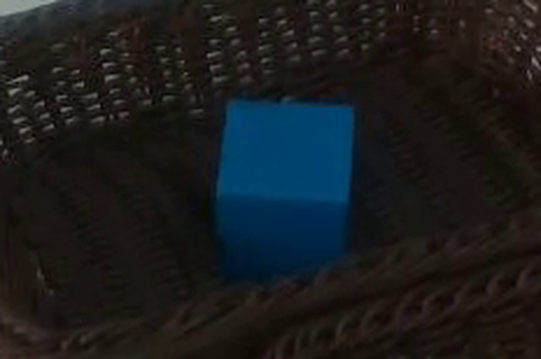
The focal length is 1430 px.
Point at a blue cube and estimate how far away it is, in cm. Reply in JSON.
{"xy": [283, 206], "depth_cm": 52.8}
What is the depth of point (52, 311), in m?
0.562
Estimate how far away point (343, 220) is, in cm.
52.9
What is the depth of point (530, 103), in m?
0.614
